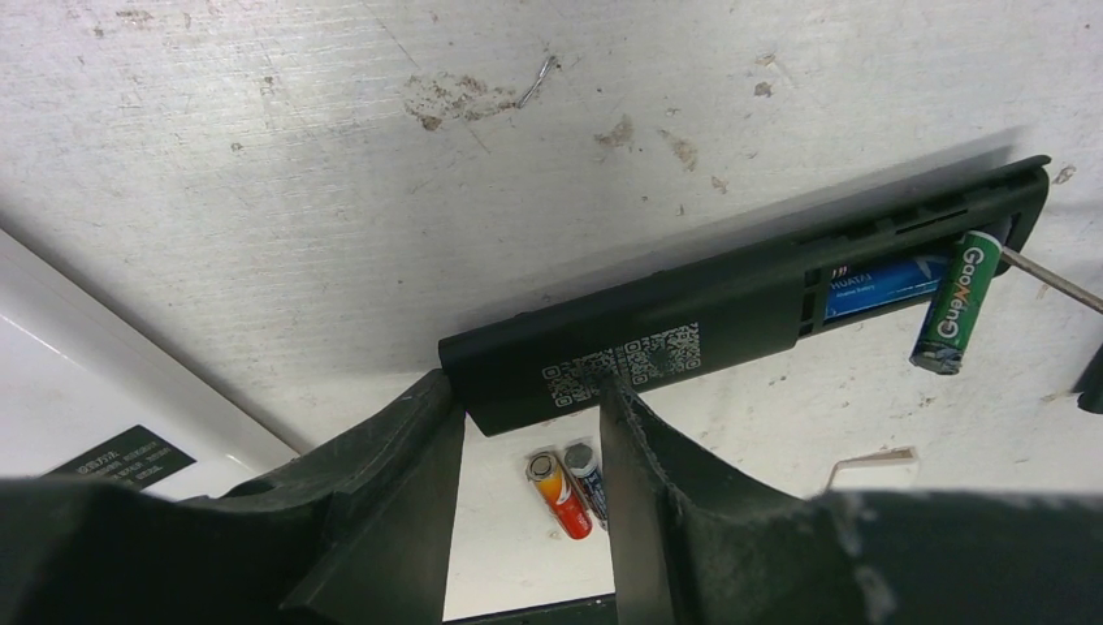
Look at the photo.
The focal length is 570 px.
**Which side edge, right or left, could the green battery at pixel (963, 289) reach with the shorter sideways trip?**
right

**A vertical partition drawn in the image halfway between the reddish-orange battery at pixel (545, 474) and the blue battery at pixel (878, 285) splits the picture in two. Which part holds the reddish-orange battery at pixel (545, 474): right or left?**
left

